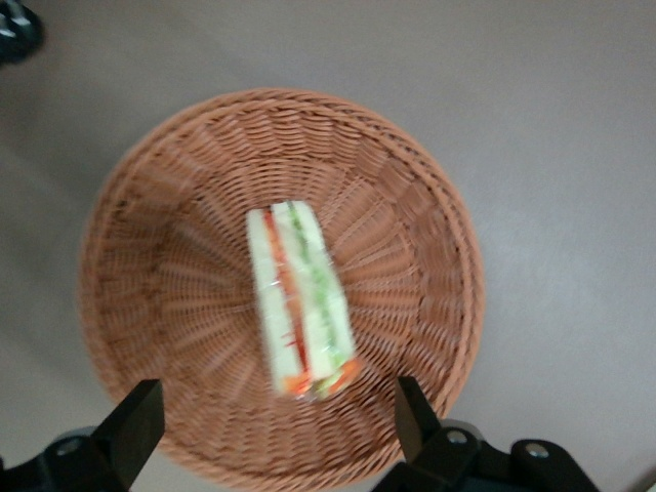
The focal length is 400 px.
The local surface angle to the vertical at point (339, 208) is 89°.
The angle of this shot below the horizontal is 84°.
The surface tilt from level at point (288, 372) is 18°.
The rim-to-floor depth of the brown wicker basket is 0.045 m.
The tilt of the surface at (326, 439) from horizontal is 52°.
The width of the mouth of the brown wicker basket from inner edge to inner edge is 0.272 m.
